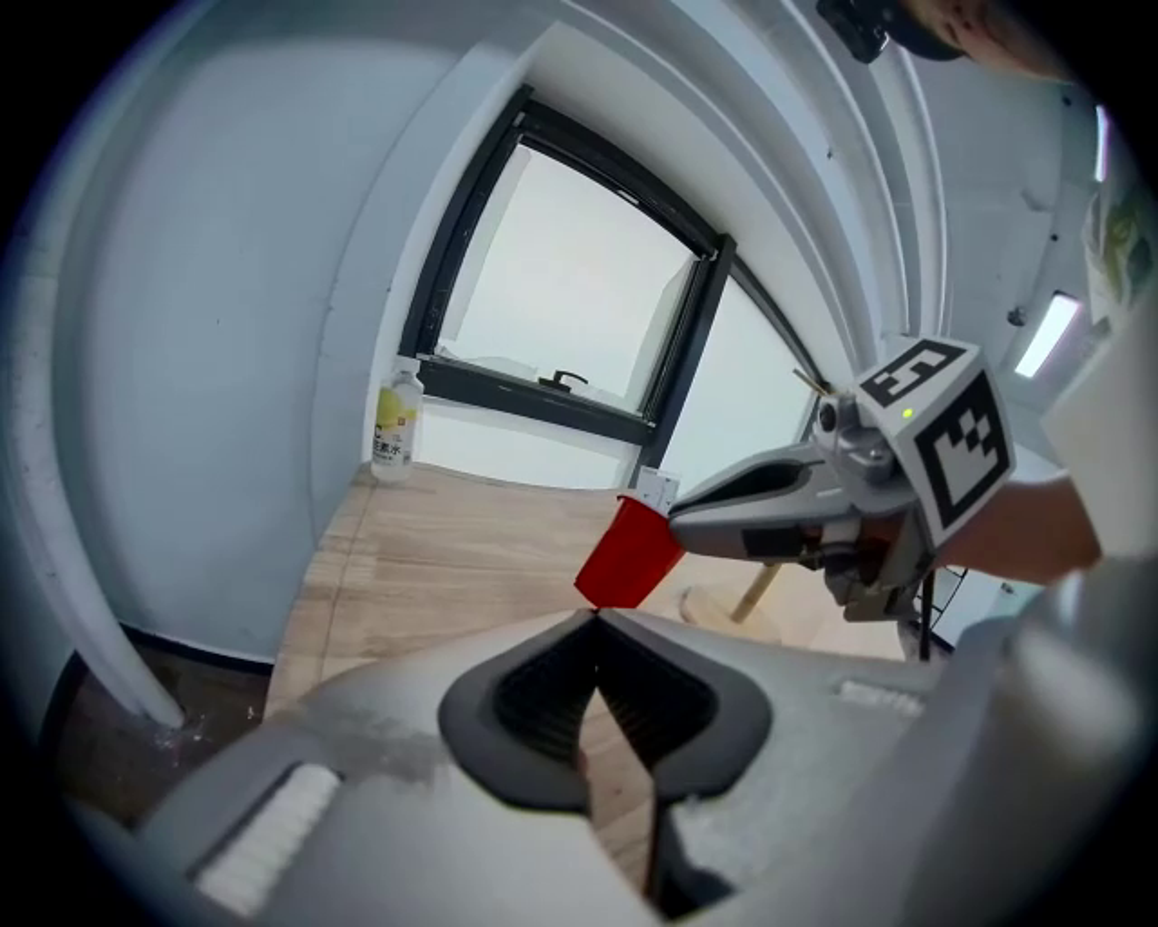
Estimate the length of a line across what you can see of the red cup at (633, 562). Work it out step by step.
Actual size ≈ 5.1 cm
Edge pixels: (598, 543), (661, 578)
Apparent size = √((661 - 598)² + (578 - 543)²) = 72 px
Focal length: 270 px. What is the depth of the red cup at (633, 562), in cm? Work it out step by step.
Distance from the camera = focal length × actual size / apparent size = 270 × 5.1 / 72 = 19.1 cm
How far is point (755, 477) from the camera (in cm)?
16.6
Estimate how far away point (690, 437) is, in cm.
123.1
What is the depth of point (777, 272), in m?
0.90
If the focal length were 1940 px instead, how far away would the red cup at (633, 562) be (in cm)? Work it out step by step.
Distance from the camera = focal length × actual size / apparent size = 1940 × 5.1 / 72 = 137.4 cm
